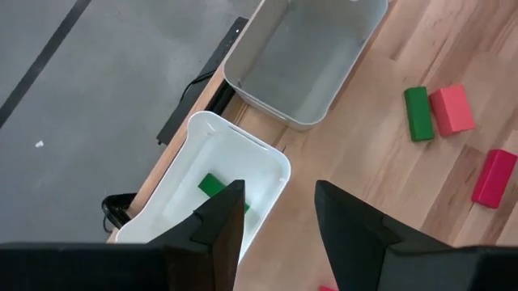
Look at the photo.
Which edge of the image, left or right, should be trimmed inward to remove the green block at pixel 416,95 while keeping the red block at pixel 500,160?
Left

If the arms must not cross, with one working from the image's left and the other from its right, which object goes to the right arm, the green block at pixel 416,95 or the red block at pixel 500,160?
The red block

